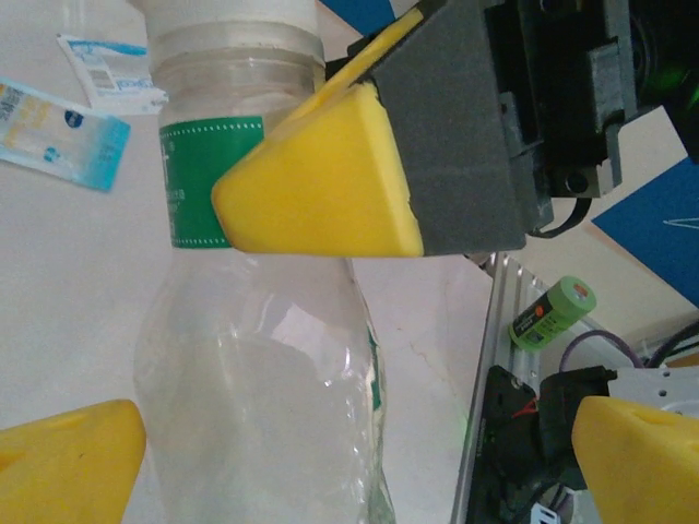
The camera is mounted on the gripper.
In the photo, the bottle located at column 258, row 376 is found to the left of the gripper.
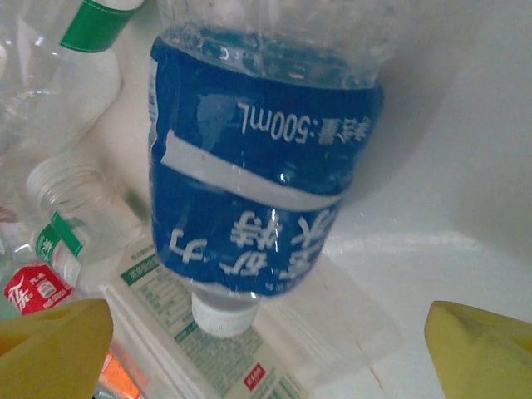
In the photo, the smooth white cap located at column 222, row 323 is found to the left of the gripper.
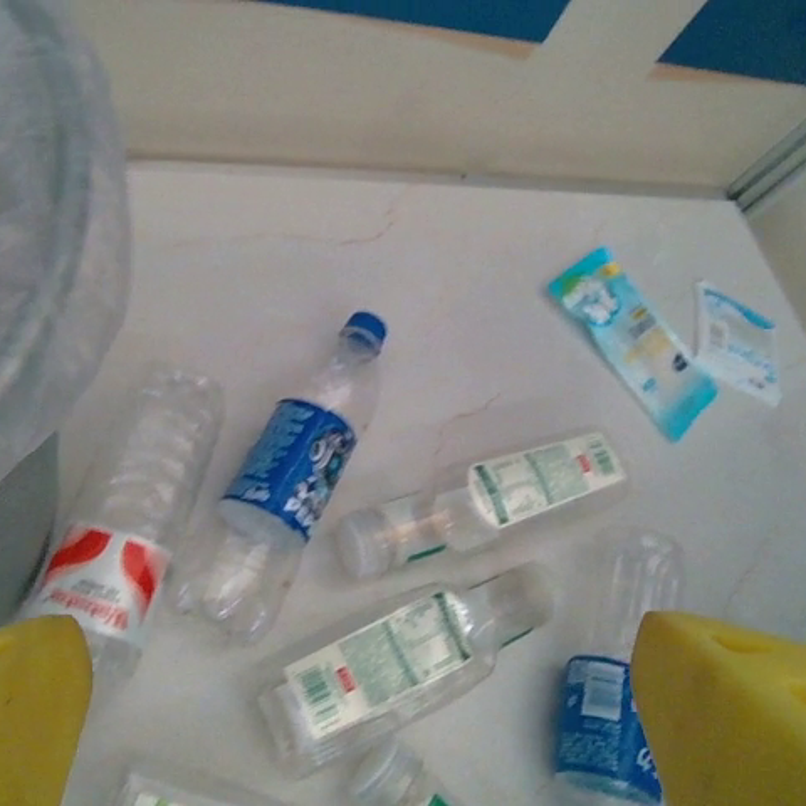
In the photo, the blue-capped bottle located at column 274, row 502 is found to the left of the gripper.
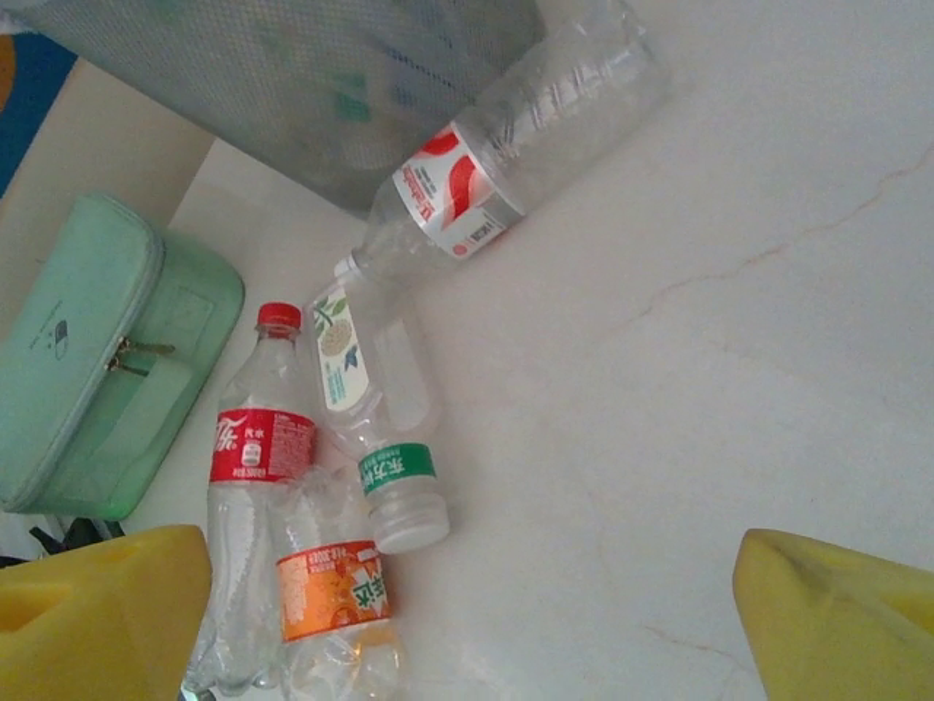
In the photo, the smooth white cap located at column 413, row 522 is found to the left of the gripper.
